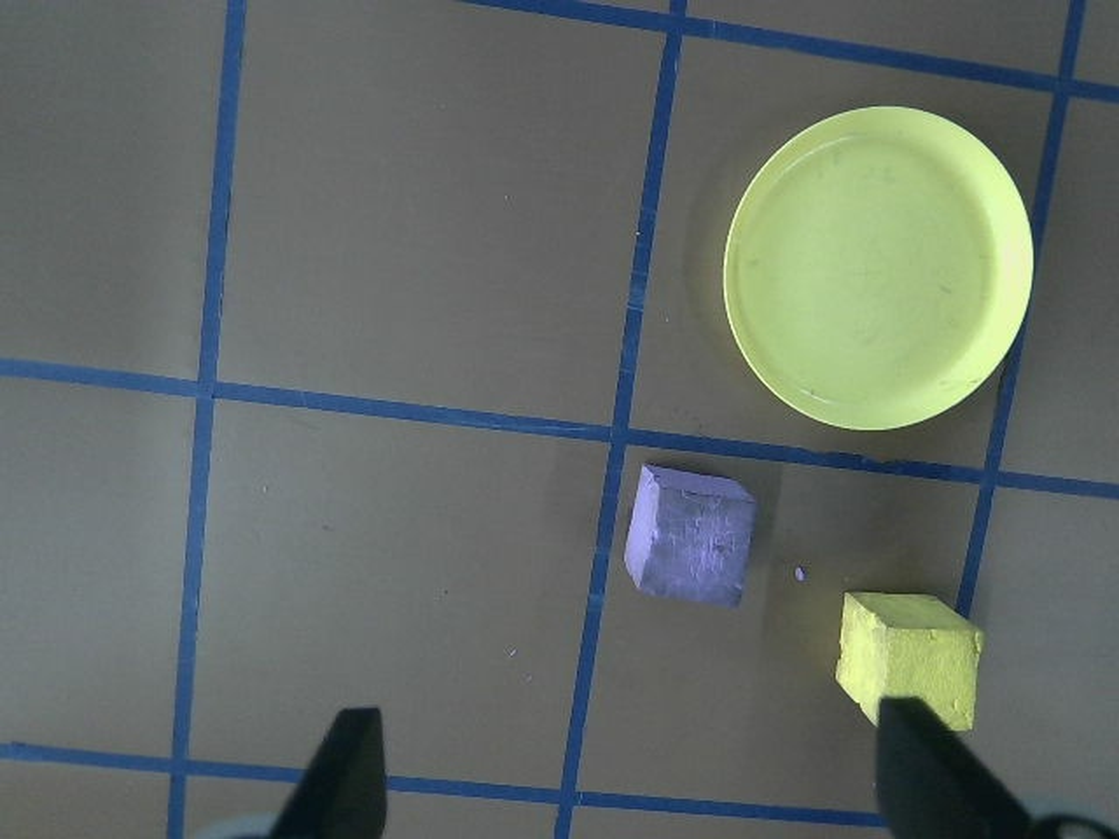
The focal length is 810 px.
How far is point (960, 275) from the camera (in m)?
0.489
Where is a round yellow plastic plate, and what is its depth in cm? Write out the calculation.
Location: (880, 261)
Edge pixels: (764, 382), (992, 154)
Span in pixels = √((992 − 764)² + (382 − 154)²) = 322 px
Real span ≈ 18.5 cm
Distance from the camera = focal length × real span / span in pixels = 810 × 18.5 / 322 = 46.5 cm
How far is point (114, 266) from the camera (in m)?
0.459
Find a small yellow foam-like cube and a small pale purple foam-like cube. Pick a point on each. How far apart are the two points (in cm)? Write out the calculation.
Small yellow foam-like cube: pixel (906, 645), depth ≈ 45.9 cm
Small pale purple foam-like cube: pixel (693, 520), depth ≈ 44.3 cm
Offset in the image plane ≈ 14.4 cm
Depth offset = 45.9 − 44.3 = 1.6 cm
Straight-line distance = √(offset in the image plane² + depth offset²) = √(14.4² + 1.6²) = 14.5 cm
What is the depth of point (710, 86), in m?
0.467
